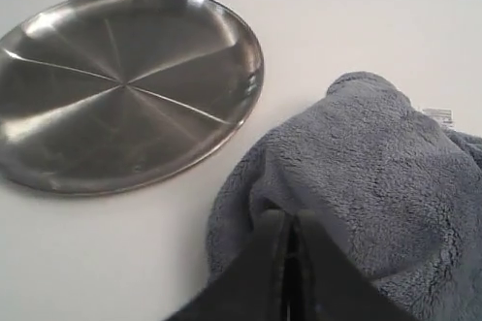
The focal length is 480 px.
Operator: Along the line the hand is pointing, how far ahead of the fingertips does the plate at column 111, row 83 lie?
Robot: Approximately 345 millimeters
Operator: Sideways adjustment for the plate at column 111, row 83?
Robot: 162 millimeters to the left
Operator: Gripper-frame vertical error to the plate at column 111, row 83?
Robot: 38 millimeters down
